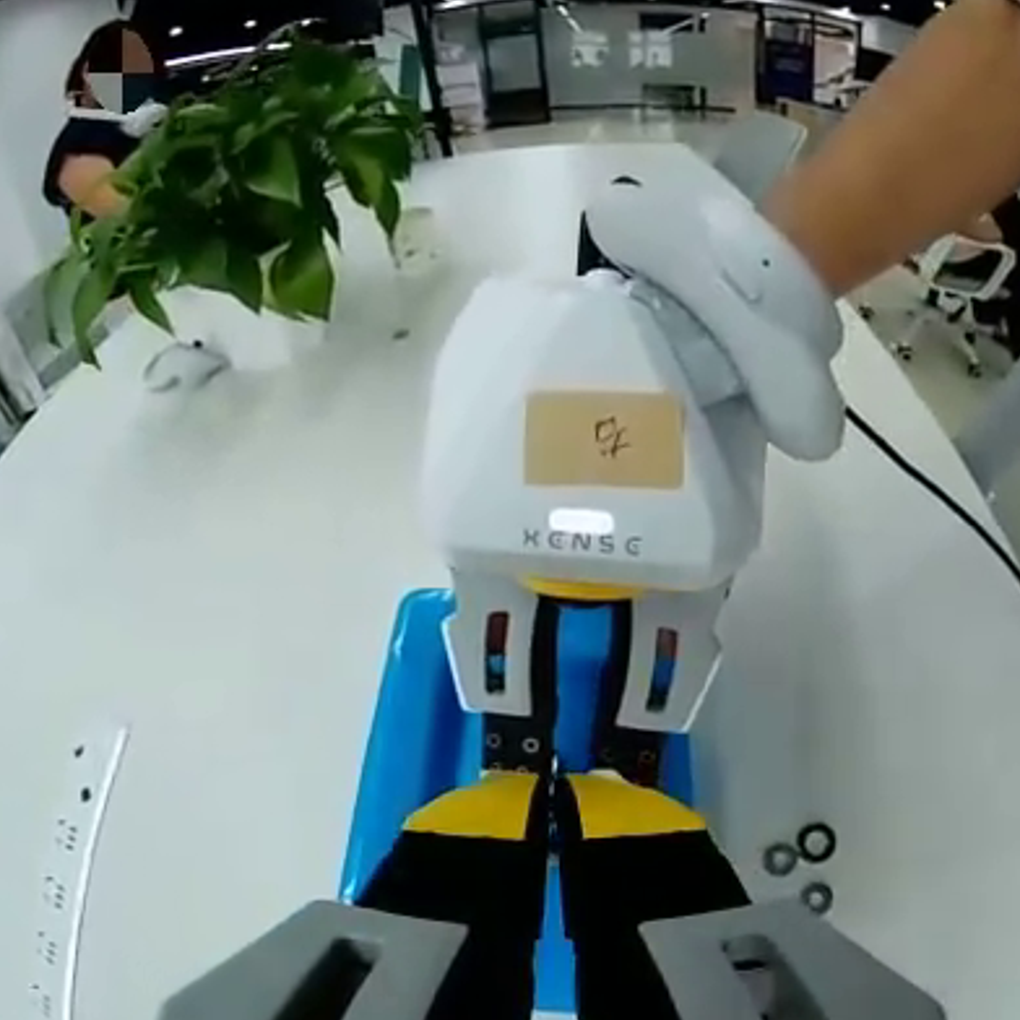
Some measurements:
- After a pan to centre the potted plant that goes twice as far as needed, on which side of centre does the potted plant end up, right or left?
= right
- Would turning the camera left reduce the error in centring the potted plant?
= yes
